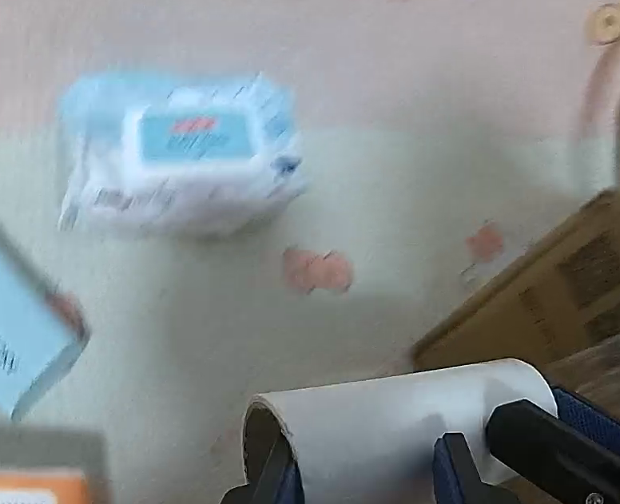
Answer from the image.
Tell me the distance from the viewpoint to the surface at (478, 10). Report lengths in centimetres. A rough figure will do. Around 43 cm.
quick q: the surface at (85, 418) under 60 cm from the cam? Yes.
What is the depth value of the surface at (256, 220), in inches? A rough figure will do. It's about 15 in away.
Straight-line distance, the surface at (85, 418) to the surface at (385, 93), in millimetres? It comes to 374 mm.
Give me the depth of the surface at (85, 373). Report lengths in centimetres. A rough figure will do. About 27 cm.
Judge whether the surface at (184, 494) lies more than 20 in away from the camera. No.
